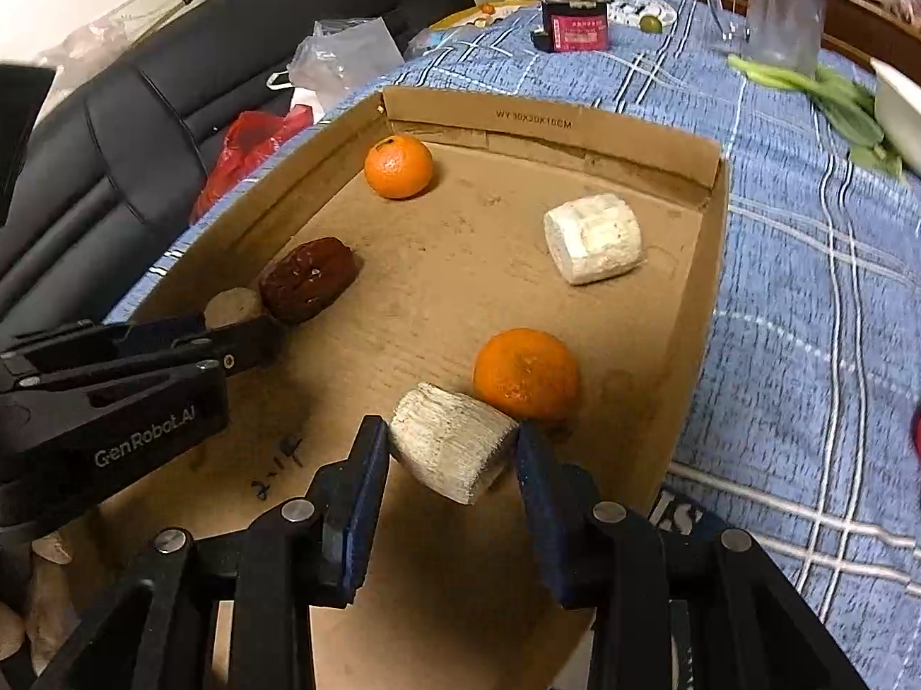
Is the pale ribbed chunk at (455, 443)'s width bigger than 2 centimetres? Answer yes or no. Yes
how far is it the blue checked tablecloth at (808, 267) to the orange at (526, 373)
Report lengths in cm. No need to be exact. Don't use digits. Sixteen centimetres
